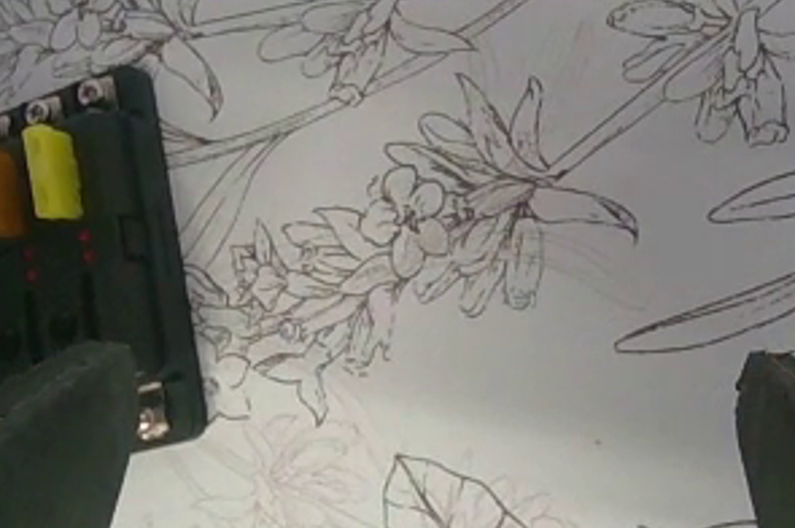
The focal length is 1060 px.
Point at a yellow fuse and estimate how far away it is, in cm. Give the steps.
Pixel: (55, 179)
Opposite edges: (45, 125), (61, 218)
Size in the image = √((61 - 45)² + (218 - 125)²) = 94 px
Physical size ≈ 1.9 cm
Depth = focal length · physical size / size in the image = 1060 · 1.9 / 94 = 21.4 cm
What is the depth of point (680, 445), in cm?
19.2
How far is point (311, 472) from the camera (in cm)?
21.8
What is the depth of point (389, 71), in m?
0.221
